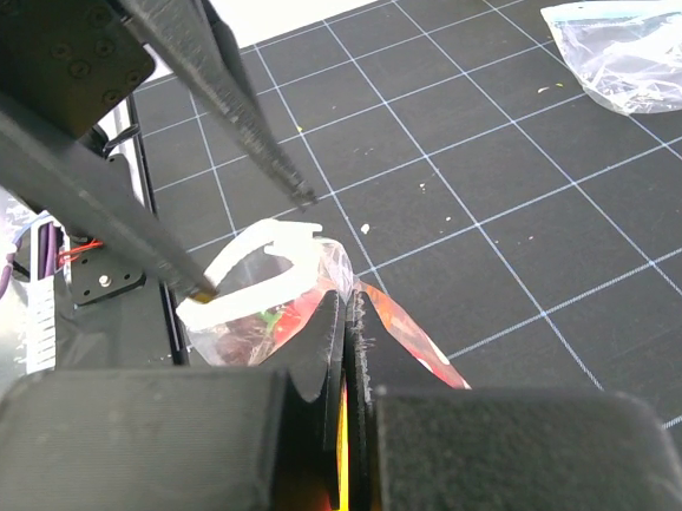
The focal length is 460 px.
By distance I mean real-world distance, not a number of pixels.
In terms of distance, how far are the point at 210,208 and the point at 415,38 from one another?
1.181ft

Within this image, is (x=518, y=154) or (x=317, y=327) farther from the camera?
(x=518, y=154)

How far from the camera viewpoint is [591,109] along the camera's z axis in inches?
19.35

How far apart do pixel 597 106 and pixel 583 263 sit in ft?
0.69

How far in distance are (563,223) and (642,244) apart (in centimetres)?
6.7

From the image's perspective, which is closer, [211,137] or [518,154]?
[518,154]

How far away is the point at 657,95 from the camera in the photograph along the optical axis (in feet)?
1.52

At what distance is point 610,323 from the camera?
36.0 cm

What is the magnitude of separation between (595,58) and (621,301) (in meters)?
0.31

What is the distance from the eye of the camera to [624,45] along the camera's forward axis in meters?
0.52

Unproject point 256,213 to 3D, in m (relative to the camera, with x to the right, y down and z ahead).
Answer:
(-0.088, -0.044, 0.483)

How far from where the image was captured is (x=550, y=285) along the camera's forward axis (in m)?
0.39

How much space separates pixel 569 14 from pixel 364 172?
31.1cm

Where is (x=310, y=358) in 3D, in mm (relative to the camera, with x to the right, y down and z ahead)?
(-6, 20, 89)

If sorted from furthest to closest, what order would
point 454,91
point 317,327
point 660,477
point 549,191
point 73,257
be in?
point 454,91
point 73,257
point 549,191
point 317,327
point 660,477

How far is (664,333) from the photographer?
1.146 feet

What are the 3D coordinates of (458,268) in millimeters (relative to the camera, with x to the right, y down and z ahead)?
(105, 11, 410)

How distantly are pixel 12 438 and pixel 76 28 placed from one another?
0.462ft

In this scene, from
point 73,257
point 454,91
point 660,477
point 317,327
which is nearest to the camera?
point 660,477

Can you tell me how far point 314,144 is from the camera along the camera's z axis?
1.726 ft

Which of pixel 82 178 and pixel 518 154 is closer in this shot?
pixel 82 178

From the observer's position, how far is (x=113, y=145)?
518 mm

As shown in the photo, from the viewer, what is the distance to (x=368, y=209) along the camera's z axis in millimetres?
462
